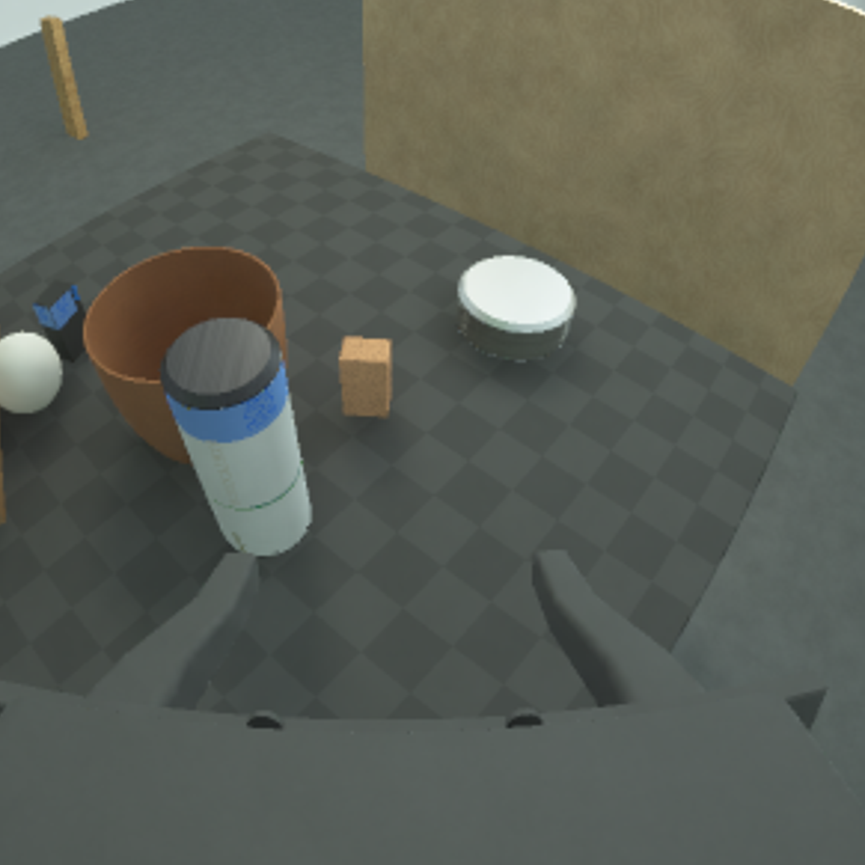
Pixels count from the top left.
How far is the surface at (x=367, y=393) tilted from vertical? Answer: approx. 0°
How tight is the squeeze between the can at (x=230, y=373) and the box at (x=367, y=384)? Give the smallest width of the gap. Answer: approx. 62 mm
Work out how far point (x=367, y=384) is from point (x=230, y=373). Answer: approx. 145 mm
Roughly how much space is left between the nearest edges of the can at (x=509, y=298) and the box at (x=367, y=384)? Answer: approx. 72 mm
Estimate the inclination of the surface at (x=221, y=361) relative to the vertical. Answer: approx. 90°
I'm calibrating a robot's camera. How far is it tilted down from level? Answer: approx. 52°
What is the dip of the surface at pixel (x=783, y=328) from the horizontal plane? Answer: approx. 90°
